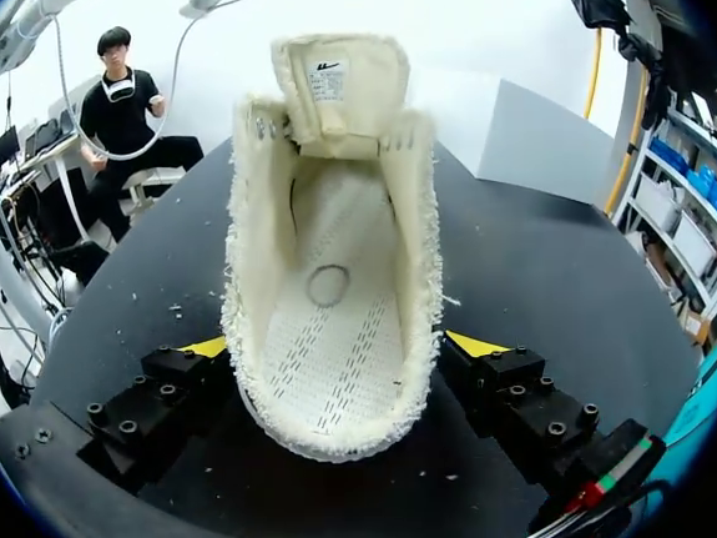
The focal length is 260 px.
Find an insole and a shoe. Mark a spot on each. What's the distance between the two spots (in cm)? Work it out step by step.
Insole: pixel (334, 347), depth: about 11.0 cm
Shoe: pixel (332, 310), depth: about 12.8 cm
Gap across the image: about 1.3 cm
Depth gap = 12.8 - 11.0 = 1.8 cm
Total distance = sqrt(gap across the image^2 + depth gap^2) = sqrt(1.3^2 + 1.8^2) = 2.2 cm
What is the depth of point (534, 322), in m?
0.137
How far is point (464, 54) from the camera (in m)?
1.080
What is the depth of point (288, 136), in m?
0.148
